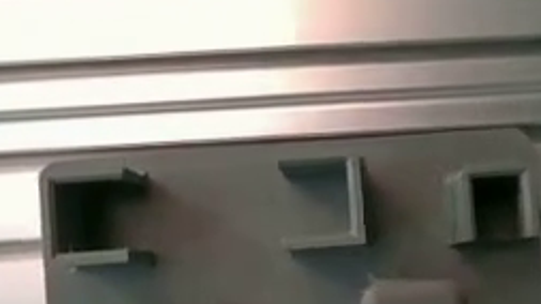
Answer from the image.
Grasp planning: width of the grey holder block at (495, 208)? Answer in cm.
approx. 3.5 cm
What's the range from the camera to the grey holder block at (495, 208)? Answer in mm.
approx. 360 mm
